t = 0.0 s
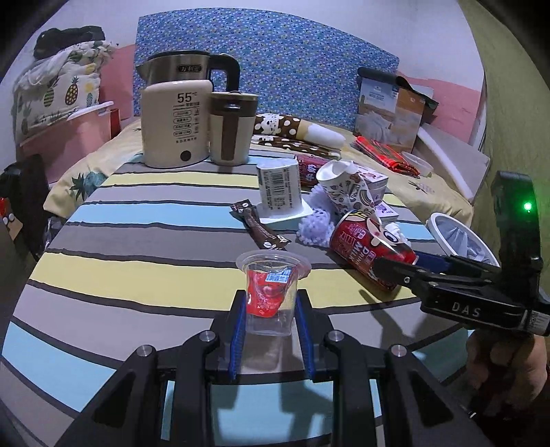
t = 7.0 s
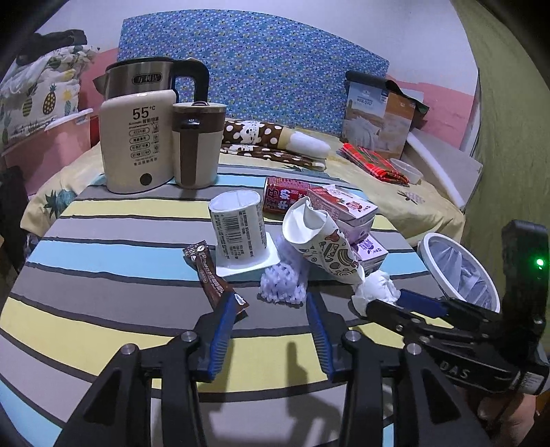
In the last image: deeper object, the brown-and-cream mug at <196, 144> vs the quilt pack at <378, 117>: The quilt pack.
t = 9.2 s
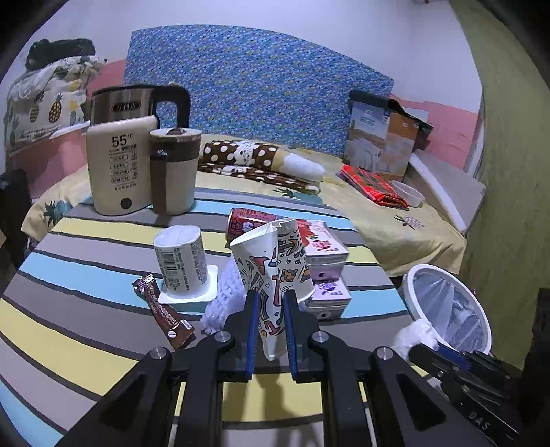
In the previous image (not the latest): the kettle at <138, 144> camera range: 24.1 centimetres.
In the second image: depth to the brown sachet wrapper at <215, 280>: 18.3 centimetres.
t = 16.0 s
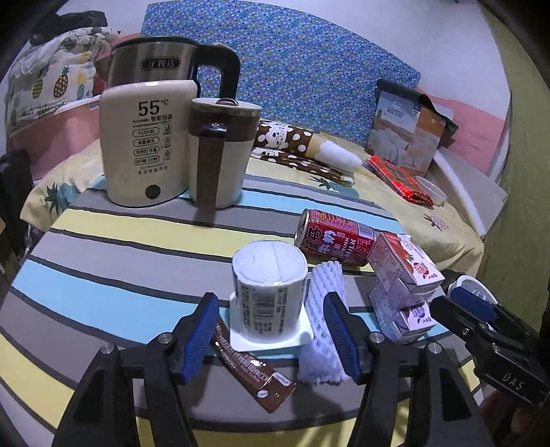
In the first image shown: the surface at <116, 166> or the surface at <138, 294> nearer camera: The surface at <138, 294>.
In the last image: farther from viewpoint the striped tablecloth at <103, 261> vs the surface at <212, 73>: The surface at <212, 73>.
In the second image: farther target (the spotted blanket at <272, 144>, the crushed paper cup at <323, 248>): The spotted blanket.
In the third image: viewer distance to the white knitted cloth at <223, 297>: 18.6 centimetres.
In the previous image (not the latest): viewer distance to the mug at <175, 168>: 27.5 centimetres.
